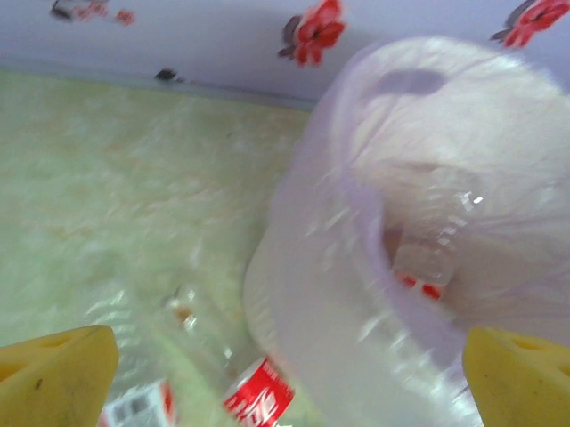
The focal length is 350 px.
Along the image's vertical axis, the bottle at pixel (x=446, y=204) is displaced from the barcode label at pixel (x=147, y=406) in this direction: up.
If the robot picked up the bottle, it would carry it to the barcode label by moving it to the left in the frame.
